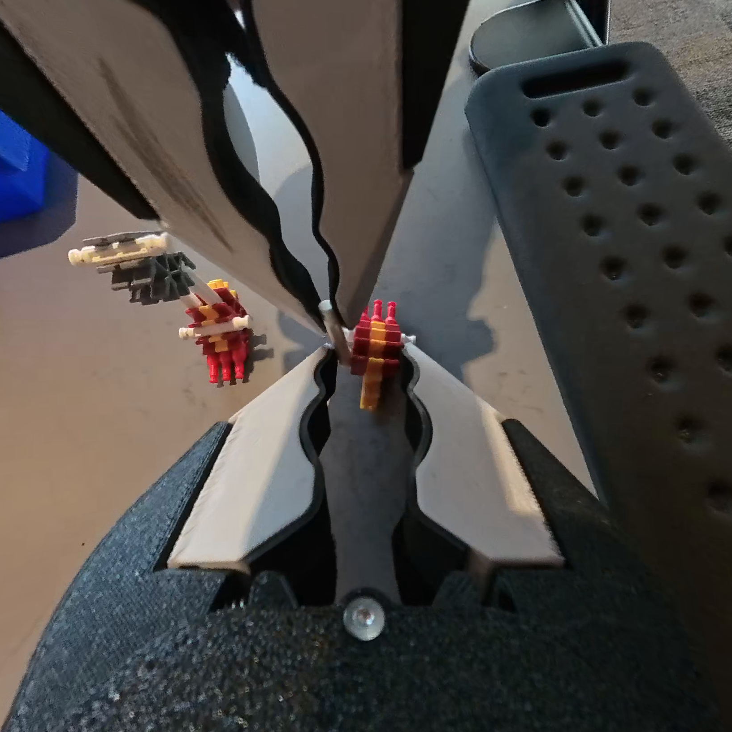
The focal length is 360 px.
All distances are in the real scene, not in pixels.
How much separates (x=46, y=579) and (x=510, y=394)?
0.706 ft

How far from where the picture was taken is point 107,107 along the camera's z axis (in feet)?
0.23

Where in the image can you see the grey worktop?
[58, 422]

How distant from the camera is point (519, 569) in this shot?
0.193 ft

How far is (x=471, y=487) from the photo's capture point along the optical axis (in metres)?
0.07

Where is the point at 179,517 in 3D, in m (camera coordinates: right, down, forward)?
(-0.035, 0.030, 0.068)

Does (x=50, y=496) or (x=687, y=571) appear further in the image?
(x=50, y=496)

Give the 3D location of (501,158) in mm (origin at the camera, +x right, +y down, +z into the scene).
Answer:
(64, -96, 175)

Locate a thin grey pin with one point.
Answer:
(331, 329)

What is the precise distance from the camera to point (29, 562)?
157 mm

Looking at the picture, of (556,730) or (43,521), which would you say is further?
(43,521)

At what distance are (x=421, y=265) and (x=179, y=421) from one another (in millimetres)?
139

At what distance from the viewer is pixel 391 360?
0.15m

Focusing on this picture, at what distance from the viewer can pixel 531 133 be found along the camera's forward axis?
17.3cm

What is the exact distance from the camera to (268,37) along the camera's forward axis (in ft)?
0.21

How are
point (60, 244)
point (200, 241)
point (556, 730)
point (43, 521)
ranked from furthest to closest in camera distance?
point (60, 244) → point (43, 521) → point (200, 241) → point (556, 730)

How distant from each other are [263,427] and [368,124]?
0.07 m

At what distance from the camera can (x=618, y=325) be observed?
13.5 centimetres

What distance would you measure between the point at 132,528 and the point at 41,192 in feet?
0.86
